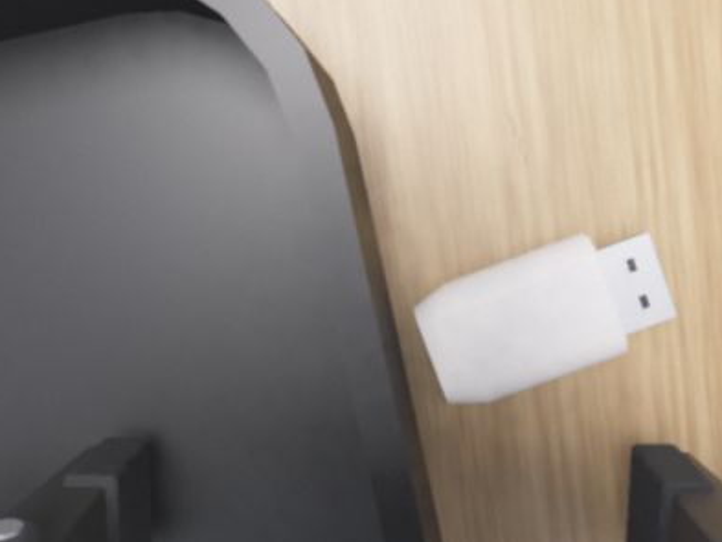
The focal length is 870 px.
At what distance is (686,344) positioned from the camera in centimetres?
14.3

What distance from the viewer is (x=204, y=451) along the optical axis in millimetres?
146

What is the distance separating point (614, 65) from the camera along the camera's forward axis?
138 millimetres

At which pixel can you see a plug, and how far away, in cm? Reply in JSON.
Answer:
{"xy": [541, 315], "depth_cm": 13.4}

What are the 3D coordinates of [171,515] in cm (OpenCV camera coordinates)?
(-3.2, 4.1, 14.8)

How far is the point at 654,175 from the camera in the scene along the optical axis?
140mm

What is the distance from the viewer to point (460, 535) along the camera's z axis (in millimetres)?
149

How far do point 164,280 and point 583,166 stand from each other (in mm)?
70

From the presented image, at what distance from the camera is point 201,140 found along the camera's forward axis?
0.459 feet

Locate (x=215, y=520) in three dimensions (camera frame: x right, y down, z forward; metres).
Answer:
(-0.024, 0.042, 0.148)

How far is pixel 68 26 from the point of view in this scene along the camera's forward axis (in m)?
0.139

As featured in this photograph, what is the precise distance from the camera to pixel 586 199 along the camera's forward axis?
14.1 cm
